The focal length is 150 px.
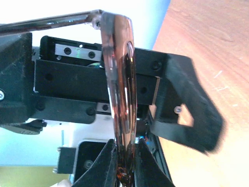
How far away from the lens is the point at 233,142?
0.235 m

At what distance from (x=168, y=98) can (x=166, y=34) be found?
0.443 metres

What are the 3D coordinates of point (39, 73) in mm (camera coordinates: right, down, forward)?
(-65, -14, 116)

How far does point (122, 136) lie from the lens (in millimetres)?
71

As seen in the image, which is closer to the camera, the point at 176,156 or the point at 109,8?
the point at 176,156

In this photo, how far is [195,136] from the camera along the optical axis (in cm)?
7.0

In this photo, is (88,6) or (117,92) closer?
(117,92)

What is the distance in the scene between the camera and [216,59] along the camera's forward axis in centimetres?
28.3

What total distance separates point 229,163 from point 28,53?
0.301 m

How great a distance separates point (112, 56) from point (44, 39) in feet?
0.303

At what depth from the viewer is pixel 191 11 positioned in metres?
0.373

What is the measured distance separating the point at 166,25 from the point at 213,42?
0.820 ft

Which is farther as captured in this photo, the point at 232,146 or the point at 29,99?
the point at 232,146

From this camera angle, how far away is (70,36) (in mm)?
604

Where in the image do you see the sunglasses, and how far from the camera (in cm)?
(122, 97), 6.5 cm

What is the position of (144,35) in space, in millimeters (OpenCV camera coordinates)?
(85, -242, 639)

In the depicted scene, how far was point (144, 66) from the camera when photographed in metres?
0.124

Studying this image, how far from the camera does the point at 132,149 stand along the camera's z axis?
76 millimetres
